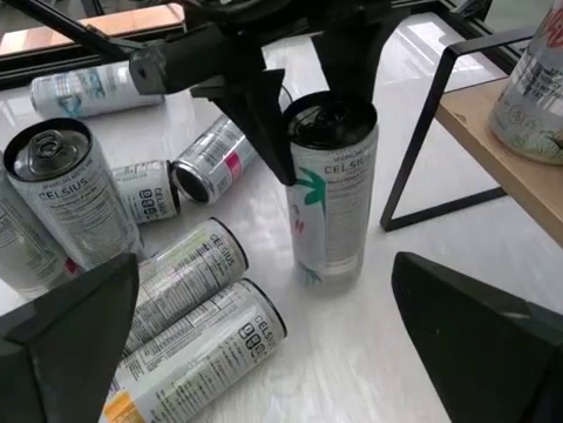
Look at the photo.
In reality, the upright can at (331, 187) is 5.3 cm wide.
